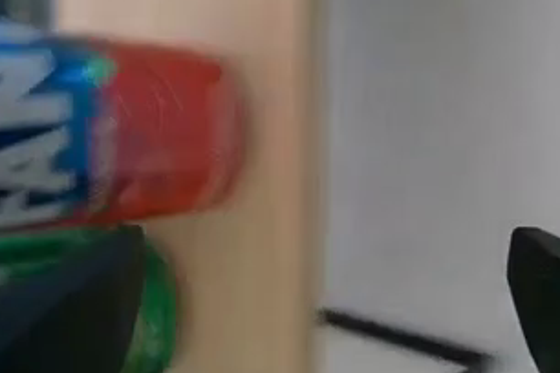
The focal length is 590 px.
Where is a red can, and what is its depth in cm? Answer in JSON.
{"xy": [0, 128], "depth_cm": 16.7}
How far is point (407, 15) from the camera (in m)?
0.35
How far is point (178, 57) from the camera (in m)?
0.22
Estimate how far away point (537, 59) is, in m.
0.29
